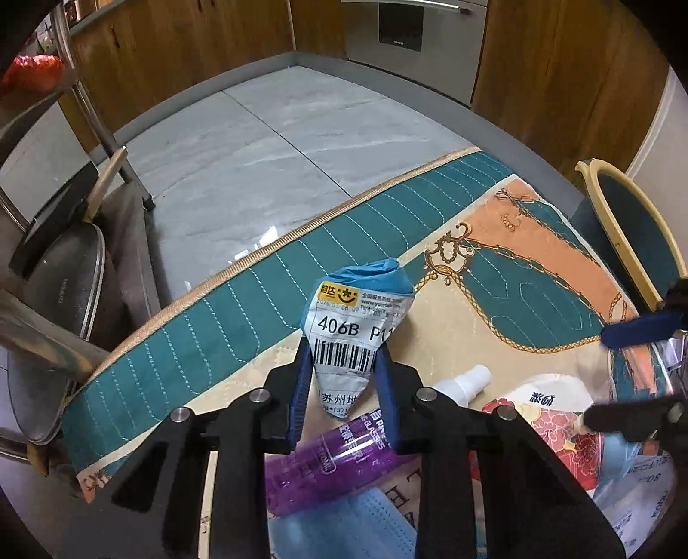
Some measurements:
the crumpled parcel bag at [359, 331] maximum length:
0.06 m.
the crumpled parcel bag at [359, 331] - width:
0.04 m.
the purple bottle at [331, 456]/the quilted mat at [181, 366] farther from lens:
The quilted mat.
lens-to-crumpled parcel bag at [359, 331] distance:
0.11 m.
